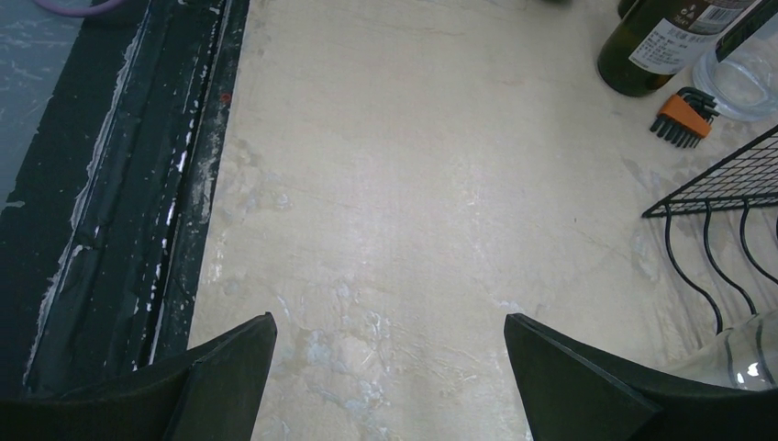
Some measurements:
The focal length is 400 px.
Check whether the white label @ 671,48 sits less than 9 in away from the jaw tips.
No.
